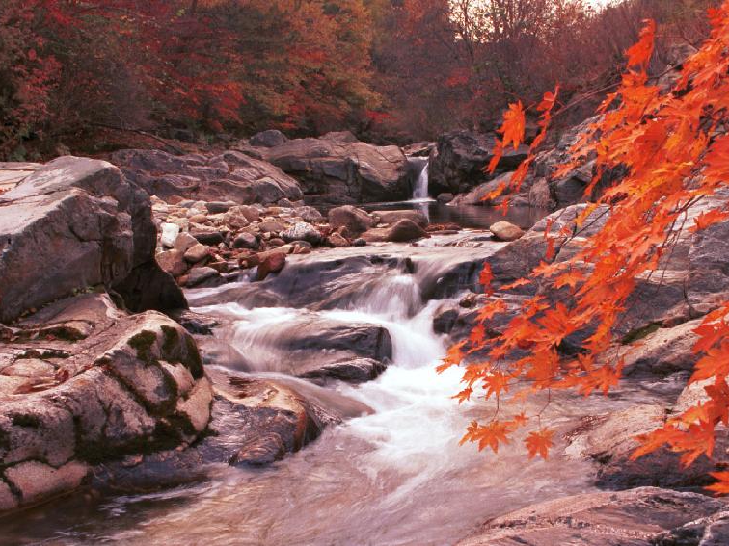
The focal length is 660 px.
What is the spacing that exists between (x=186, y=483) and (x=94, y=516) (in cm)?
58

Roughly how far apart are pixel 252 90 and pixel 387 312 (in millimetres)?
17038

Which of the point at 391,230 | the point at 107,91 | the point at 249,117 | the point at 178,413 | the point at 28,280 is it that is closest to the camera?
the point at 178,413

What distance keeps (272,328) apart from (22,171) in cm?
351

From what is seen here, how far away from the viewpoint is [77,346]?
487cm

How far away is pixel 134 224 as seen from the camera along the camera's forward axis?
7382 millimetres

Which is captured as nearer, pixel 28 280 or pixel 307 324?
pixel 28 280

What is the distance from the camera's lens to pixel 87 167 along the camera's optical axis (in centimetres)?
699

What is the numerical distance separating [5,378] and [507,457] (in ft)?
10.7

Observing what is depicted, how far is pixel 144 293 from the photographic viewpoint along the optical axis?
7.64 m

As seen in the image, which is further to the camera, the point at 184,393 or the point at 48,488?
the point at 184,393

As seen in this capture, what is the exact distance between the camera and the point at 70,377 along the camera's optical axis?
422cm

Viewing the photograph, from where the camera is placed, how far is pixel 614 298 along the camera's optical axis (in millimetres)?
2100

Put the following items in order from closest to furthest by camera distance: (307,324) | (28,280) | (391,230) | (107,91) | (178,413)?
(178,413)
(28,280)
(307,324)
(391,230)
(107,91)

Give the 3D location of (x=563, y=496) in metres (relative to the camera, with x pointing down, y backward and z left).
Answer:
(1.25, -3.66, -1.11)

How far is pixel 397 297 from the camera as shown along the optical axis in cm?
828

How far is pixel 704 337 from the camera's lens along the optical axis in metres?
1.77

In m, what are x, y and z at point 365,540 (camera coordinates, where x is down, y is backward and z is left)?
(1.41, -3.46, -0.01)

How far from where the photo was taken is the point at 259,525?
3652 mm

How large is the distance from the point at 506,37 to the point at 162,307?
1908cm

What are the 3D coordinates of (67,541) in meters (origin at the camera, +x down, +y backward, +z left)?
(1.38, -3.40, 1.52)

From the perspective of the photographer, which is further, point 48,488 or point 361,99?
point 361,99

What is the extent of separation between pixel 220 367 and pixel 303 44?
66.2 feet
